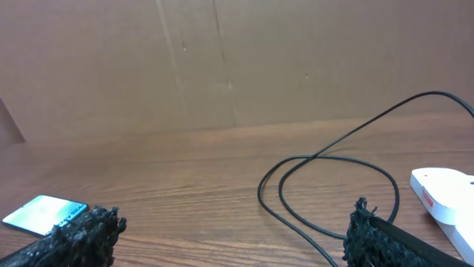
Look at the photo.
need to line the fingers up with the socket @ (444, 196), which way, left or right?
right
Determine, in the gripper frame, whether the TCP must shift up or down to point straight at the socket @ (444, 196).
down
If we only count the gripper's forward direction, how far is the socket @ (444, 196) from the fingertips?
13.7 cm
